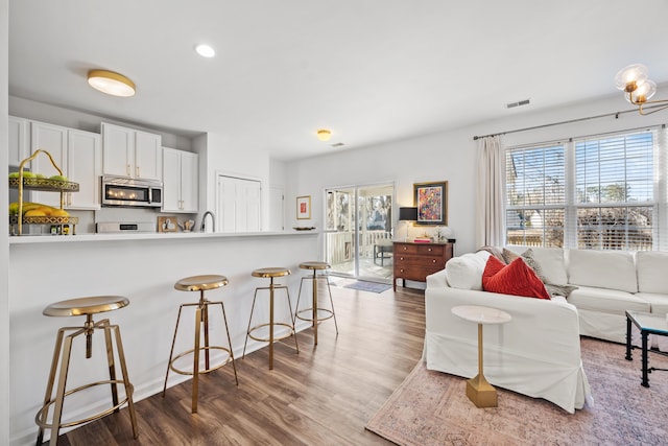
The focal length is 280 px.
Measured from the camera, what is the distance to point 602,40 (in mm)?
2422

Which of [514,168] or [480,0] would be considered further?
[514,168]

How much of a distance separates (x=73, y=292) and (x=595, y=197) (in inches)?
210

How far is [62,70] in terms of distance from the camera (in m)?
2.82

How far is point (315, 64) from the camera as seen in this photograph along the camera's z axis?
9.05 ft

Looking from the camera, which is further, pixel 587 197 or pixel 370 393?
pixel 587 197

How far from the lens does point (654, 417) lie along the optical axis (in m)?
1.68

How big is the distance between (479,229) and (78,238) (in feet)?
15.0

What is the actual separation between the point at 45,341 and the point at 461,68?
3.82m

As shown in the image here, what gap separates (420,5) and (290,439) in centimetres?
288

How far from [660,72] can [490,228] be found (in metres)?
2.34

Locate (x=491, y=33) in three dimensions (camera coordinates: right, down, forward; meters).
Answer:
(1.29, -1.55, 2.32)

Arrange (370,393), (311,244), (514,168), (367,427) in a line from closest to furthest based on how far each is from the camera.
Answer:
(367,427) < (370,393) < (311,244) < (514,168)

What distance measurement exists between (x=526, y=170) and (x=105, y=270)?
4.95 meters

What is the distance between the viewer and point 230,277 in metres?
2.46

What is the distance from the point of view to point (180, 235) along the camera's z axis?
2078 millimetres

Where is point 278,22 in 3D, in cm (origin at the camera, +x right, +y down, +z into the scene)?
(-43, -155, 219)

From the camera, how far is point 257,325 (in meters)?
2.72

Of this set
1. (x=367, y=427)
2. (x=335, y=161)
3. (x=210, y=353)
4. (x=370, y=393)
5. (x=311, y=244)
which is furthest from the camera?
(x=335, y=161)

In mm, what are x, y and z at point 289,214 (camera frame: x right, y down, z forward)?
(-1104, -208, 7047)

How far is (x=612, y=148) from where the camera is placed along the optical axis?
3531 mm

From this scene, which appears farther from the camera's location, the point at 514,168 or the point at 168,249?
the point at 514,168

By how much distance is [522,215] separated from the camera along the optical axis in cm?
416
